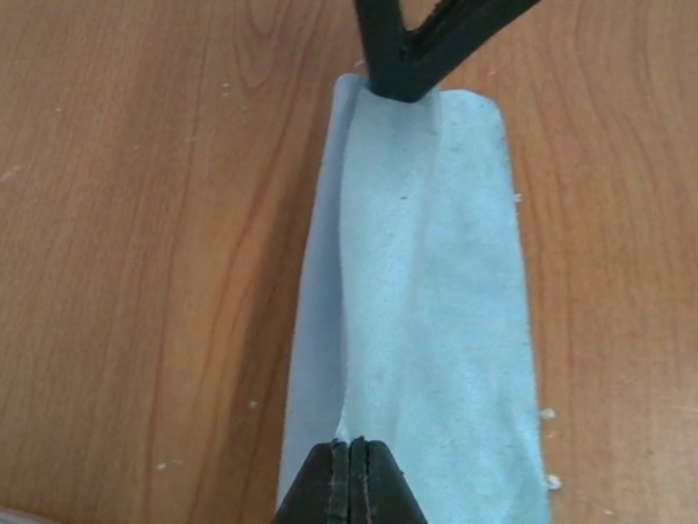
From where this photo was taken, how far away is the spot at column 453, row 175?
174 mm.
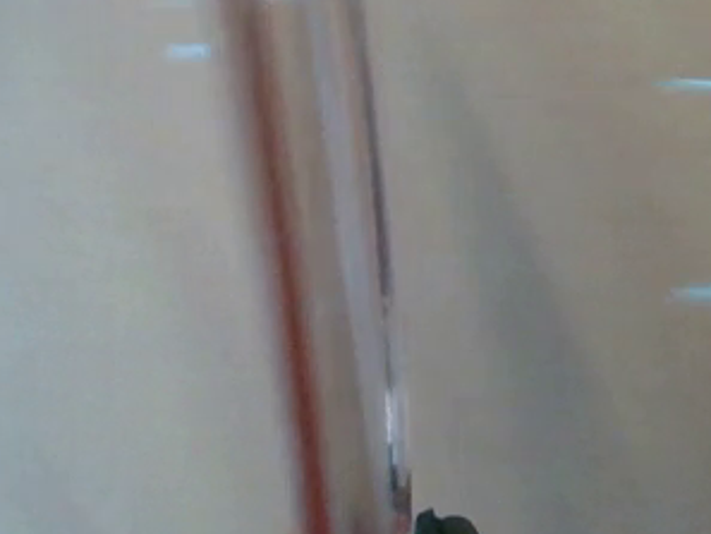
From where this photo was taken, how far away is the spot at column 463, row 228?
174 mm.
